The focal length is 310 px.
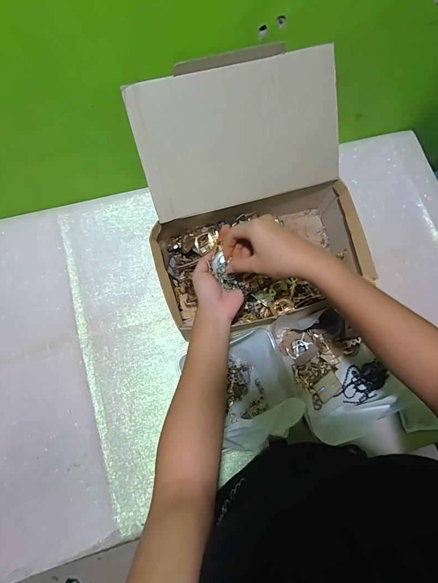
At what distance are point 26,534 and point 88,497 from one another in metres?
0.104

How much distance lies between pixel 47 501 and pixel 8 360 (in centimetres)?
24.0

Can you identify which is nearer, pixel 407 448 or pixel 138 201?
pixel 407 448

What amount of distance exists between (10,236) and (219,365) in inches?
19.99

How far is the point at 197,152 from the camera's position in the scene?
0.495 m

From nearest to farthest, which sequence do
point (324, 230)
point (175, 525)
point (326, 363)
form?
1. point (175, 525)
2. point (326, 363)
3. point (324, 230)

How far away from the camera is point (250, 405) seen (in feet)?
1.730

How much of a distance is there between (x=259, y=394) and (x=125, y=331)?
0.865ft

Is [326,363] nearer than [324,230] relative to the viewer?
Yes

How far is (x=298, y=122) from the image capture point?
1.643 ft

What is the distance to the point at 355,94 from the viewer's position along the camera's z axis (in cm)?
60.0

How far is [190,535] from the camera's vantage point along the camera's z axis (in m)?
0.250

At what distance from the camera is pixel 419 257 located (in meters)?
0.611

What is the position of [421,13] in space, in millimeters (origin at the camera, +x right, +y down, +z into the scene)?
(300, -413, 466)

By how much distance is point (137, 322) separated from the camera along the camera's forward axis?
1.886 feet

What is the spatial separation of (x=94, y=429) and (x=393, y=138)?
820 mm

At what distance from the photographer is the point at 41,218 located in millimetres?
636

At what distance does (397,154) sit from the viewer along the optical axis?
0.670 meters

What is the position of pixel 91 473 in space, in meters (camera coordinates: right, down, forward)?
(-0.206, 0.296, 0.505)

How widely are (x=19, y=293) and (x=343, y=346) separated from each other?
1.971 feet

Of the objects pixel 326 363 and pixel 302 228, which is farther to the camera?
pixel 302 228

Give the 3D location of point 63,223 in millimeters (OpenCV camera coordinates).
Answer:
(-308, -133, 624)

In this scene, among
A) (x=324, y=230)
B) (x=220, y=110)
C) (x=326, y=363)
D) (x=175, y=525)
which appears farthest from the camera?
(x=324, y=230)
